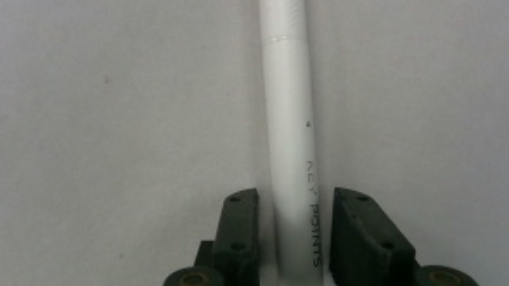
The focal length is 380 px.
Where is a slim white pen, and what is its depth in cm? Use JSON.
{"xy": [286, 66], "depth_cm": 10.6}
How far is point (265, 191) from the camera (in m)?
0.110
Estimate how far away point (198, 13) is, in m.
0.114
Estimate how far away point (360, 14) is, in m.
0.113
